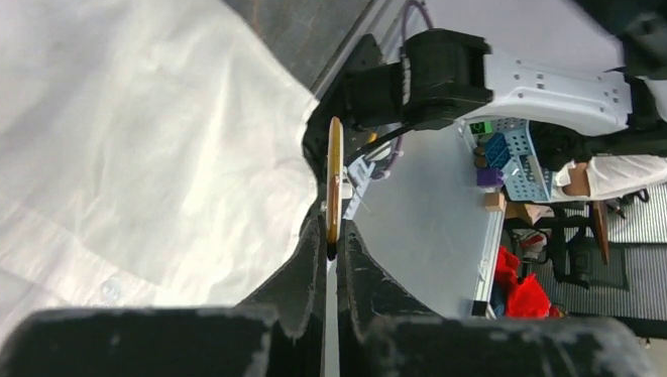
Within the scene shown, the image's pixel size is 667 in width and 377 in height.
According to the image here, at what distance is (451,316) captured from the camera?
68.9 centimetres

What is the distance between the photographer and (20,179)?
0.214 meters

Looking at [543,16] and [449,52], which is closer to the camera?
[449,52]

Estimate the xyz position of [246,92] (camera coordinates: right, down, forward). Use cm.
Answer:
(-7.1, -7.9, 35.4)

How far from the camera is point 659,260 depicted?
3524 mm

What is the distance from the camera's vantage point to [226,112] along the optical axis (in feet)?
1.104

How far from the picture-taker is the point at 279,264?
36.4 cm

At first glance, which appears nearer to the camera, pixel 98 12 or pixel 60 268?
pixel 60 268

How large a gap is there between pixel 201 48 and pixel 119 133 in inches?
3.79

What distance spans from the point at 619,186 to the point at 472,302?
2.907ft

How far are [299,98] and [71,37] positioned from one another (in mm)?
203

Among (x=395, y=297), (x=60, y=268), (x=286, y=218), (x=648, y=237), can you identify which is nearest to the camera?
(x=395, y=297)

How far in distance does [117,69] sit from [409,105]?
0.807 feet

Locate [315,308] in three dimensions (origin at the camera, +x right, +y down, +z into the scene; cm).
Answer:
(-0.3, 2.1, 7.6)

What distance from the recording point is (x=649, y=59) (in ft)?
0.577

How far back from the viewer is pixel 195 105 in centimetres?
31.3

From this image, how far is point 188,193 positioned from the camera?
0.302 m

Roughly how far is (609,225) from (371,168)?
13.392 ft

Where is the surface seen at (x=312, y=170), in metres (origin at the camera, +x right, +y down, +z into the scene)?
(-0.020, -0.017, 0.416)

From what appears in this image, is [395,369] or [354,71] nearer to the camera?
[395,369]

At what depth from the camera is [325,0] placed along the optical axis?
1.525 ft

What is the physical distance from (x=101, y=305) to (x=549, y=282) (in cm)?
413.1

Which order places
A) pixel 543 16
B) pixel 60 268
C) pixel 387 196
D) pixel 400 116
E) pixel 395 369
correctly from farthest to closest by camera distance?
pixel 543 16
pixel 387 196
pixel 400 116
pixel 60 268
pixel 395 369
